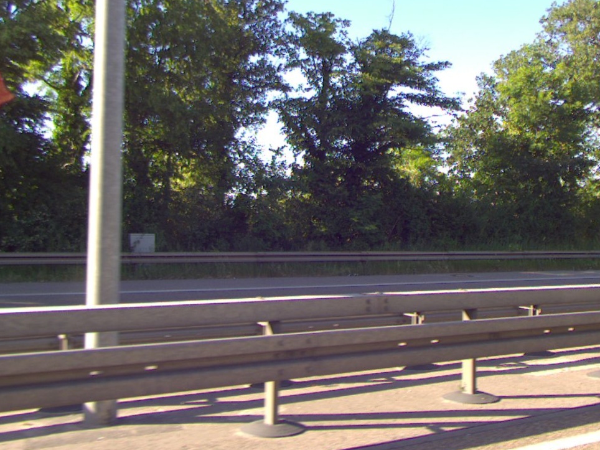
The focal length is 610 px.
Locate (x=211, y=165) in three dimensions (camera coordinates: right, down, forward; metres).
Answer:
(-3.45, -2.25, 24.07)

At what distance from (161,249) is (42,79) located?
1313cm

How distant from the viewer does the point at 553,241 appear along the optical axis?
29724 millimetres

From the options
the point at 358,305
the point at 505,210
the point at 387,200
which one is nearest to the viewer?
the point at 358,305

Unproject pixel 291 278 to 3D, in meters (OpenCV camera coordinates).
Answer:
(-0.24, 1.47, 17.41)

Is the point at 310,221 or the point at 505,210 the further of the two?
the point at 505,210

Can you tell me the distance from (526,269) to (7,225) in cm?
1773

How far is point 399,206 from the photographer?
2669 centimetres

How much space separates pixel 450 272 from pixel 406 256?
2.07m

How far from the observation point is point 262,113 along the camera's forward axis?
85.7ft

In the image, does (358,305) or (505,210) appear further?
(505,210)

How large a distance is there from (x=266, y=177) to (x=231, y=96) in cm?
441

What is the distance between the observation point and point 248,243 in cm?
2213

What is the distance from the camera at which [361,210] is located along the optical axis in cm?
2508

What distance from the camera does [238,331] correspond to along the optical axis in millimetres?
6589

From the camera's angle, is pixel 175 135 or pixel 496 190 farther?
pixel 496 190

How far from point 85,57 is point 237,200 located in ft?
58.7

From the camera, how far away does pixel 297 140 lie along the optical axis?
25.1 m

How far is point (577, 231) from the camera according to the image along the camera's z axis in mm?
31556

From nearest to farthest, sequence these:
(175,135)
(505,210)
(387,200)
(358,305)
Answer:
(358,305), (175,135), (387,200), (505,210)

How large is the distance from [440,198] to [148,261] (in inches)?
635

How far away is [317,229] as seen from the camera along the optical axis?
981 inches

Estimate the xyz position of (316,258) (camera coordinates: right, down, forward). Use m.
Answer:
(0.57, 1.10, 20.74)
